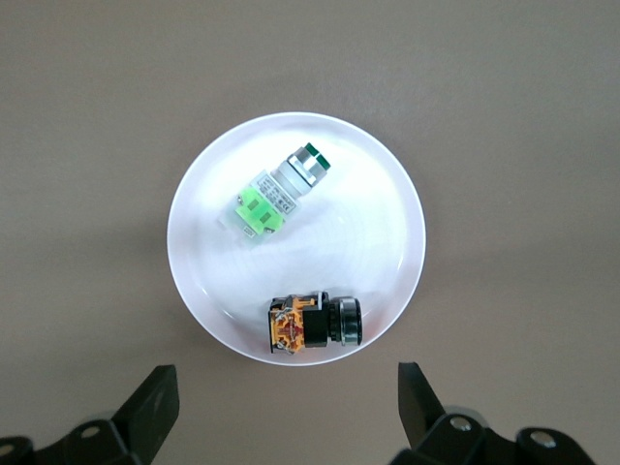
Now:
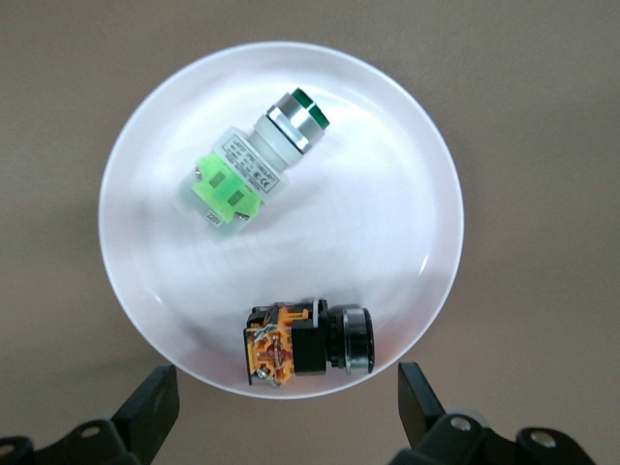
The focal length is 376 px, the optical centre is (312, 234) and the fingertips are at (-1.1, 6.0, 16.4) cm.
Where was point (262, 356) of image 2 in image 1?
[280, 331]
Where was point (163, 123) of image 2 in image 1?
[214, 165]
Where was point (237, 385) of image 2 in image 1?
[262, 354]
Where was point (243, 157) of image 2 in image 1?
[271, 189]
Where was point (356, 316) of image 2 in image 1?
[349, 303]
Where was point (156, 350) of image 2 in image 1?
[203, 327]
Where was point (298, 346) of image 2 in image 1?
[307, 324]
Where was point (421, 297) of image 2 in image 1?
[397, 291]
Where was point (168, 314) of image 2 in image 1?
[210, 302]
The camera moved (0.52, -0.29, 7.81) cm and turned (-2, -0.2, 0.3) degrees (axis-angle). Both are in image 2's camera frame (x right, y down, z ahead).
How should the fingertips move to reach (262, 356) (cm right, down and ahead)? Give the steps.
Same point in image 1: (280, 331)
Lens distortion: small
Without the rotation = (280, 331) rotated by (2, 0.2, -0.3) degrees = (282, 317)
Disparity in y = 317 - 356 = -39 px
Pixels from centre = 317 - 234 = 83 px
Depth = (focal length * move down - pixels from centre * move ahead) / disparity = (376 * (-0.29) - 83 * 7.81) / (-39) = (-109.04 - 648.23) / (-39) = -757.27 / (-39) = 19.4 cm
Right of the camera = (x - centre x) * depth / focal length = (262 - 312) * 19.4 / 376 = -2.6 cm
Down from the camera = (y - centre y) * depth / focal length = (356 - 234) * 19.4 / 376 = 6.3 cm
From the fingertips = (right, down, depth) - fingertips = (-2.6, 6.3, 19.4) - (-1.1, 6.0, 16.4) = (-1.5, 0.3, 3.0) cm
Between the fingers? no
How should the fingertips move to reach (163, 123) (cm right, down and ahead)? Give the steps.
Same point in image 1: (214, 165)
Lens distortion: small
Without the rotation = (214, 165) rotated by (2, 0.2, -0.3) degrees = (214, 152)
Disparity in x = 214 - 163 = 51 px
Pixels from centre = 214 - 312 = -98 px
Depth = (focal length * move right - pixels from centre * move ahead) / disparity = (376 * 0.52 - (-98) * 7.81) / 51 = (195.52 - (-765.38)) / 51 = 960.9 / 51 = 18.8 cm
Right of the camera = (x - centre x) * depth / focal length = (163 - 312) * 18.8 / 376 = -7.5 cm
Down from the camera = (y - centre y) * depth / focal length = (123 - 234) * 18.8 / 376 = -5.6 cm
From the fingertips = (right, down, depth) - fingertips = (-7.5, -5.6, 18.8) - (-1.1, 6.0, 16.4) = (-6.4, -11.6, 2.4) cm
Between the fingers? no
